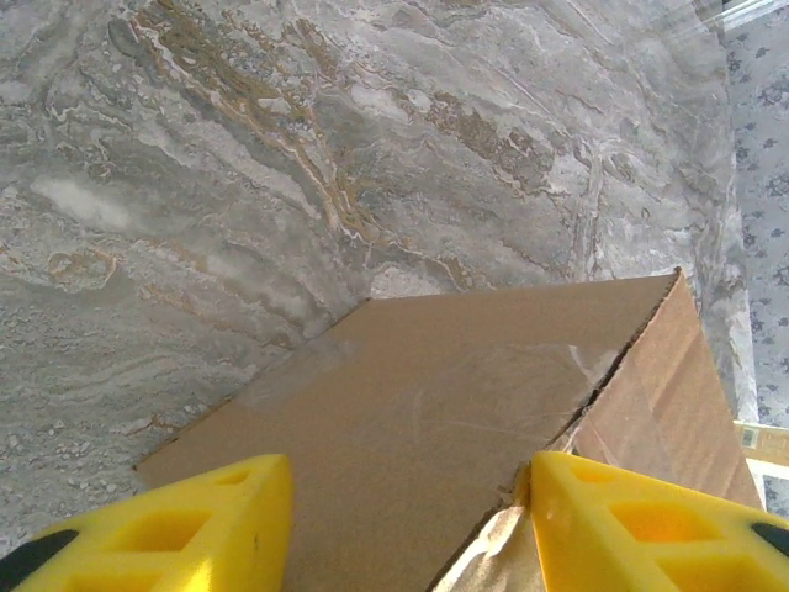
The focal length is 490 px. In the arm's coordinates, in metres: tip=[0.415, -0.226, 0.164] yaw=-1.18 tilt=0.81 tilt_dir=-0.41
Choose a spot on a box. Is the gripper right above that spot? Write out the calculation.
Box: pixel (409, 418)
Where the gripper would land: (206, 399)
Offset right in the picture: about 0.021 m
Offset up in the picture: about 0.006 m (measured in the arm's xy plane; from this camera angle, the point appears below the landing spot)
Picture right, in the arm's axes = (cos(yaw), sin(yaw)) = (cos(-1.18), sin(-1.18)) = (0.381, -0.925)
Picture up, in the arm's axes = (-sin(yaw), cos(yaw)) = (0.925, 0.381)
Move = offset right * picture right + offset up * picture up = 0.021 * (0.381, -0.925) + 0.006 * (0.925, 0.381) = (0.014, -0.017) m
New position = tip + move = (0.415, -0.226) + (0.014, -0.017) = (0.429, -0.243) m
Distance to move = sqrt(0.014^2 + (-0.017)^2) = 0.022 m
Lined up (within 0.02 m)? 0.022 >= 0.02, so no
